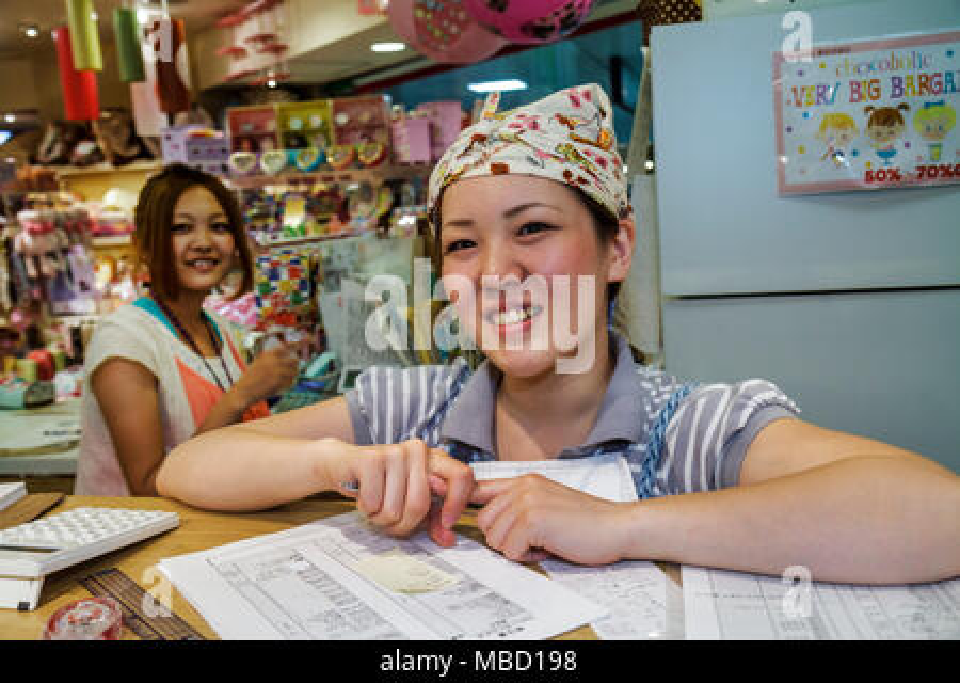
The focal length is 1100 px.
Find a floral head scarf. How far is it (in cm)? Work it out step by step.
Pixel: (542, 148)
Edges: (444, 152), (615, 144)
Apparent size = √((615 - 444)² + (152 - 144)²) = 171 px
Real size ≈ 15.2 cm
Depth = focal length · real size / apparent size = 1100 · 15.2 / 171 = 97.8 cm
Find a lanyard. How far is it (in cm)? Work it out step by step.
Pixel: (197, 348)
Edges: (158, 297), (231, 385)
Apparent size = √((231 - 158)² + (385 - 297)²) = 114 px
Real size ≈ 17.0 cm
Depth = focal length · real size / apparent size = 1100 · 17.0 / 114 = 164.0 cm
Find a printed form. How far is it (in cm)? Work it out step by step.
Pixel: (370, 590)
Edges: (161, 568), (604, 611)
Apparent size = √((604 - 161)² + (611 - 568)²) = 445 px
Real size ≈ 30.4 cm
Depth = focal length · real size / apparent size = 1100 · 30.4 / 445 = 75.1 cm
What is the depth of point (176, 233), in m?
1.671
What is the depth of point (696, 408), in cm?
96.1
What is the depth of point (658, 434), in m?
0.978
